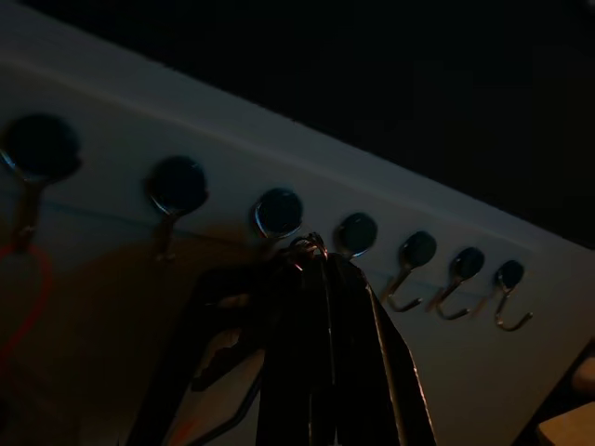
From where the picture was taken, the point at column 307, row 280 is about 8.6 cm away.
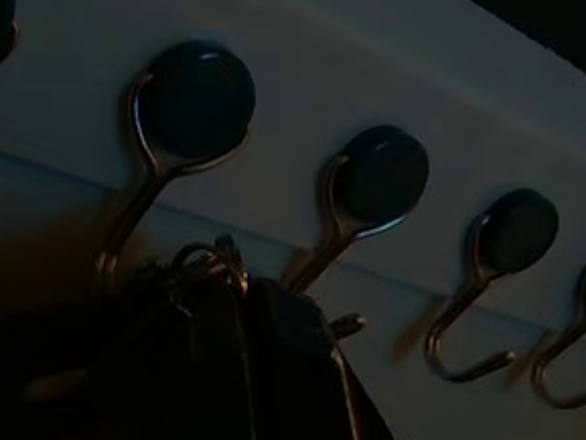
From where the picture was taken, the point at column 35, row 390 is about 11.4 cm away.
